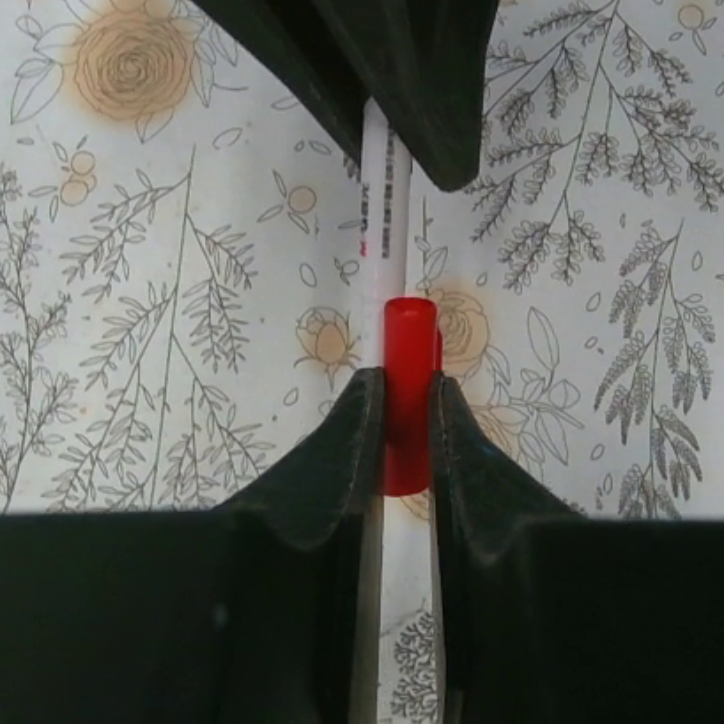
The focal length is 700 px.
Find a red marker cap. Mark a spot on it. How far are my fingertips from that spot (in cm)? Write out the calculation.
Where the fingertips would meet: pixel (408, 389), depth ≈ 14.9 cm
Red marker cap: pixel (411, 317), depth ≈ 13.8 cm
Ahead = object depth - fingertip depth = 13.8 - 14.9 = -1.1 cm
Right of the fingertips ≈ 0.1 cm
Down from the fingertips ≈ -1.6 cm
Straight-line distance = √(ahead² + right² + down²) = √((-1.1)² + 0.1² + (-1.6)²) = 1.9 cm
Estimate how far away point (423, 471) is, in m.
0.147
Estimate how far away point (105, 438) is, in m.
0.220
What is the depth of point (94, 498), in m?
0.217
